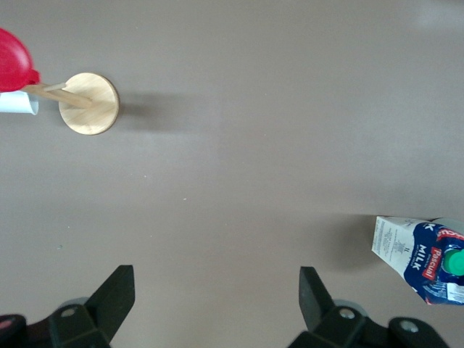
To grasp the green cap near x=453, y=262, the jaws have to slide right.
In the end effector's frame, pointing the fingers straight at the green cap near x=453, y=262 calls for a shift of 29.4 cm to the right and 6.6 cm down.
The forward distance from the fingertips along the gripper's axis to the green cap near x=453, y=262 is 19.2 cm.
